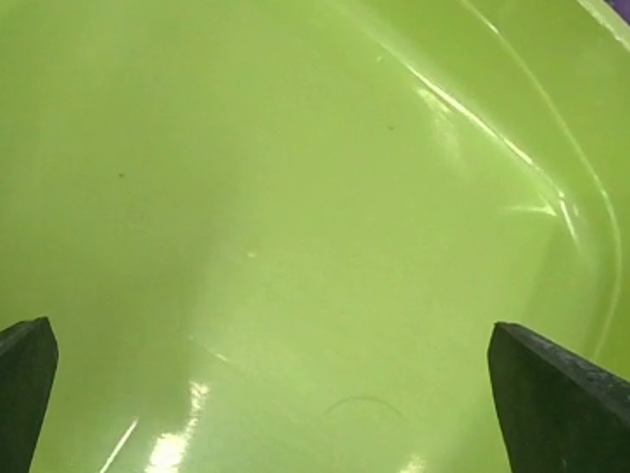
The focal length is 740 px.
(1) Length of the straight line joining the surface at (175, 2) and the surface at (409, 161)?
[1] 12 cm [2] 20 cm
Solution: 1
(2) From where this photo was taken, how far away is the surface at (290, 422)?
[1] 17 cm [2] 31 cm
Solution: 2
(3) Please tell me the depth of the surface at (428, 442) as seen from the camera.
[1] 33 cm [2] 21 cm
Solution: 1
